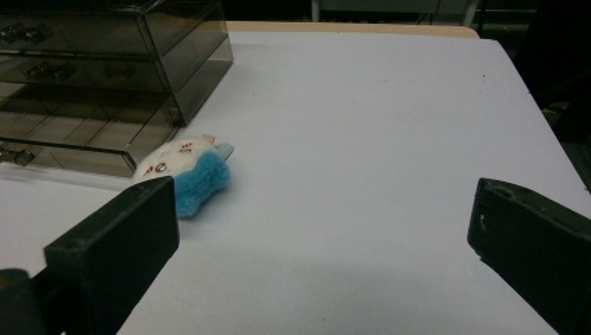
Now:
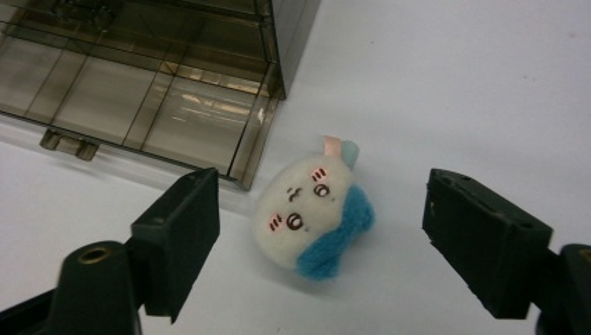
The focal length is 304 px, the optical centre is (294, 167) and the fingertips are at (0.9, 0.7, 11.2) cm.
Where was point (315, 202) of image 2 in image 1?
[178, 156]
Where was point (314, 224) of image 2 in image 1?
[174, 167]
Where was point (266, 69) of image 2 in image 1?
[166, 98]
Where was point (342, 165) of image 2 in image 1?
[206, 142]
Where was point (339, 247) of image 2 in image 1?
[191, 182]
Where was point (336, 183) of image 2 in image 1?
[197, 147]
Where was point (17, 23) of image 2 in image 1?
[14, 96]
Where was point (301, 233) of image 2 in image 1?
[164, 173]
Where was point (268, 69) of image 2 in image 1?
[167, 98]
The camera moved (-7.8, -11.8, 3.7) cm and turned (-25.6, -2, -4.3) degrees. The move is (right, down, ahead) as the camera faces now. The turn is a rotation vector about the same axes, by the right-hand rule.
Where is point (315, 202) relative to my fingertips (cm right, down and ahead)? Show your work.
Same point in image 1: (178, 156)
Lens distortion: small
With the camera's turn undone = (178, 156) rotated by (25.6, 2, 4.3) degrees = (182, -1)
Parallax in y = -1 − 202 = -203 px
Pixels from centre = -1 − 167 = -168 px
Depth = (focal length × move down − pixels from centre × move ahead) / parallax = (304 × (-11.8) − (-168) × 3.7) / (-203) = (-3587.2 − (-621.6)) / (-203) = -2965.6 / (-203) = 14.6 cm
Right of the camera = (x − centre x) × depth / focal length = (315 − 294) × 14.6 / 304 = 1.0 cm
Down from the camera = (y − centre y) × depth / focal length = (202 − 167) × 14.6 / 304 = 1.7 cm
Offset = (right, down, depth) − fingertips = (1.0, 1.7, 14.6) − (0.9, 0.7, 11.2) = (0.1, 1.0, 3.4) cm
If I closed now, would that point be between the fingertips? no
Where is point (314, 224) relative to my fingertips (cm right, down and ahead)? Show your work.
Same point in image 1: (174, 167)
Lens distortion: small
With the camera's turn undone = (174, 167) rotated by (25.6, 2, 4.3) degrees = (179, 12)
Parallax in y = 12 − 224 = -212 px
Pixels from centre = 12 − 167 = -155 px
Depth = (focal length × move down − pixels from centre × move ahead) / parallax = (304 × (-11.8) − (-155) × 3.7) / (-212) = (-3587.2 − (-573.5)) / (-212) = -3013.7 / (-212) = 14.2 cm
Right of the camera = (x − centre x) × depth / focal length = (314 − 294) × 14.2 / 304 = 0.9 cm
Down from the camera = (y − centre y) × depth / focal length = (224 − 167) × 14.2 / 304 = 2.7 cm
Offset = (right, down, depth) − fingertips = (0.9, 2.7, 14.2) − (0.9, 0.7, 11.2) = (0.0, 2.0, 3.0) cm
If I closed now, would that point be between the fingertips? no
